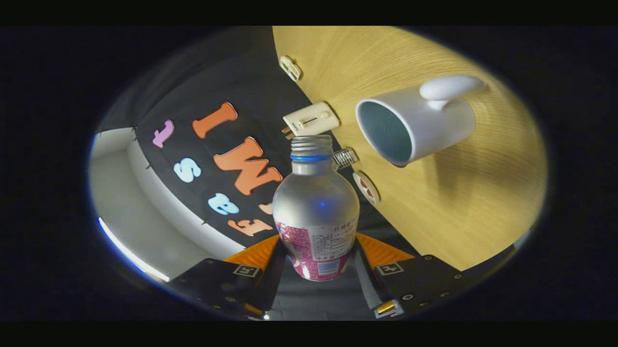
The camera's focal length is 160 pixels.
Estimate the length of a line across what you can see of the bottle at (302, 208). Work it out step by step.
Real span ≈ 6.2 cm
Edges: (272, 208), (359, 208)
Span in pixels = 359 - 272 = 87 px
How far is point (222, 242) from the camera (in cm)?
141.3
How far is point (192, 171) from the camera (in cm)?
84.3
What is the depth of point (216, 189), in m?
0.95
